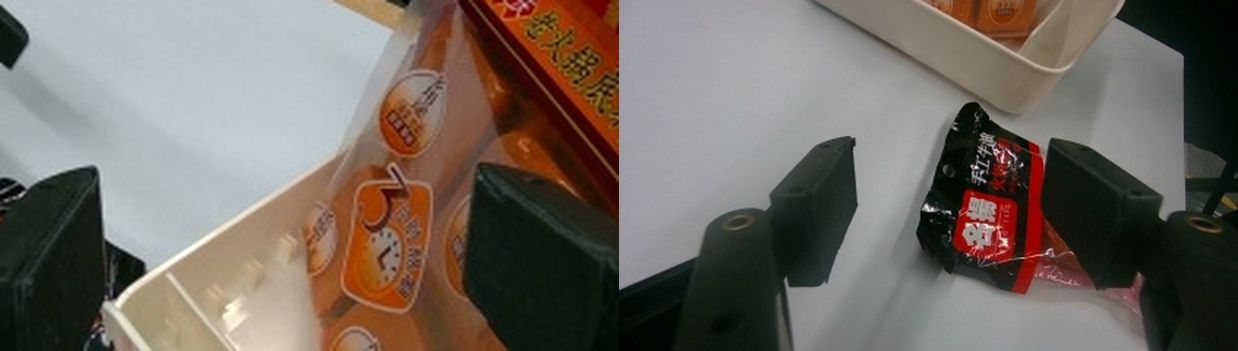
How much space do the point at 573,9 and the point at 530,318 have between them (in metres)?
0.12

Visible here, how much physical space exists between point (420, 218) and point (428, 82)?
2.09 inches

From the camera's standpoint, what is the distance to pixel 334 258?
0.836ft

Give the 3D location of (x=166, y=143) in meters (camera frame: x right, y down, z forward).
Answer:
(-0.094, -0.021, 0.363)

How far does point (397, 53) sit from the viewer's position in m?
0.25

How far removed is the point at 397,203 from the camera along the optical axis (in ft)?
0.74

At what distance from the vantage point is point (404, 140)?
23.0 cm

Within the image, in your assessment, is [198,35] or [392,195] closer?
[392,195]

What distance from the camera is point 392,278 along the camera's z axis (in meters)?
0.22

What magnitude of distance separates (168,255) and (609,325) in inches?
10.08

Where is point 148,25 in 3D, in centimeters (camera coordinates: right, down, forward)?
(-13.5, -12.6, 45.9)

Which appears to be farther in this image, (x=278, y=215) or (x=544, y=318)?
(x=278, y=215)

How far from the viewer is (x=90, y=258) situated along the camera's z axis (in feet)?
0.28

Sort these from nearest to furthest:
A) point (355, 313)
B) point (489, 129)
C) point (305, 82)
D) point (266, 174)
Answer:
point (489, 129) → point (355, 313) → point (266, 174) → point (305, 82)

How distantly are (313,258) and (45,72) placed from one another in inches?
10.21

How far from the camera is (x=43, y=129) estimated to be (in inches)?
13.93

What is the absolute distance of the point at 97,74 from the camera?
0.40 m

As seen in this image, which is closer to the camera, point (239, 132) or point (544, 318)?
point (544, 318)

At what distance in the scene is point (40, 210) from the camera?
7.9cm

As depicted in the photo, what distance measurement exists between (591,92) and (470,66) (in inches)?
2.02

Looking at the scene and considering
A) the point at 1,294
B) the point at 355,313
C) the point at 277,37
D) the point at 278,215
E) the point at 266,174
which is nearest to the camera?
the point at 1,294

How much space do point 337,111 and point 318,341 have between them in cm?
20.2

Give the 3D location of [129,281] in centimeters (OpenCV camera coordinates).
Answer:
(-8.9, 5.2, 27.2)
